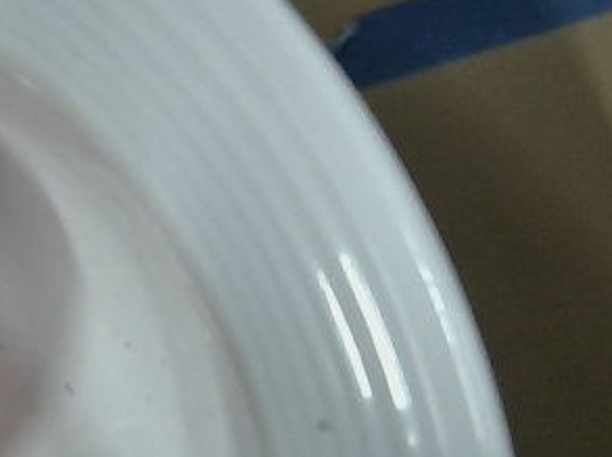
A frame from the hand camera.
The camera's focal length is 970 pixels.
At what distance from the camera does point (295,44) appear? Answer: Around 10.6 centimeters.
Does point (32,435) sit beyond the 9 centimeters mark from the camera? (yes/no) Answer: Yes.
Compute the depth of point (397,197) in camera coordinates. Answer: It's roughly 10.3 centimeters from the lens.
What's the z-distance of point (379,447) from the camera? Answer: The depth is 10.9 centimeters.
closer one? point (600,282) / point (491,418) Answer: Point (491,418) is the nearer one.
